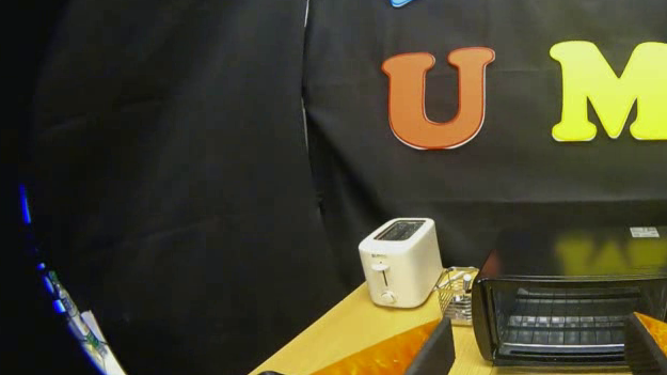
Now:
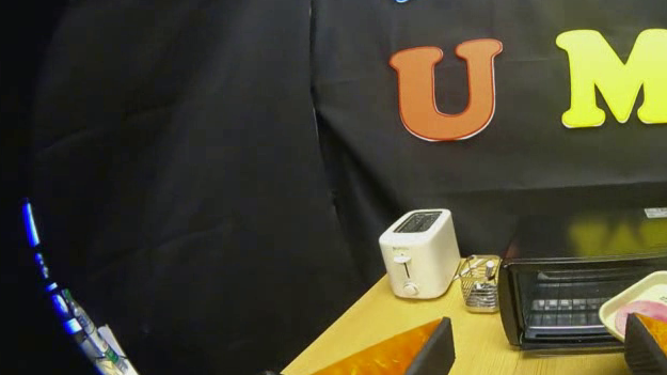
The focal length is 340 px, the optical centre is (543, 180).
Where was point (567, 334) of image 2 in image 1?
[542, 352]
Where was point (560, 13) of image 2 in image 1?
[556, 23]
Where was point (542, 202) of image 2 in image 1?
[528, 215]
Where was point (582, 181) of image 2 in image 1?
[569, 195]
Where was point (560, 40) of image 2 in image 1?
[554, 50]
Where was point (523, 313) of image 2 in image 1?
[497, 329]
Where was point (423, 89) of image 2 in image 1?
[413, 95]
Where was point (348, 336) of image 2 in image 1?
[323, 341]
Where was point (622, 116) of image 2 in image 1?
[614, 132]
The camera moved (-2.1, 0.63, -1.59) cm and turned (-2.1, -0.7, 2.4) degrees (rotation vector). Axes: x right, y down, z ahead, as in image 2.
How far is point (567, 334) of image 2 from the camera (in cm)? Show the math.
Match in image 1: (542, 352)
Lens distortion: too large to triangulate
Depth by eye ≈ 45.9 cm
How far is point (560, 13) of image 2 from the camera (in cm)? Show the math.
Match in image 1: (556, 23)
Lens distortion: too large to triangulate
Depth by eye ≈ 78.5 cm
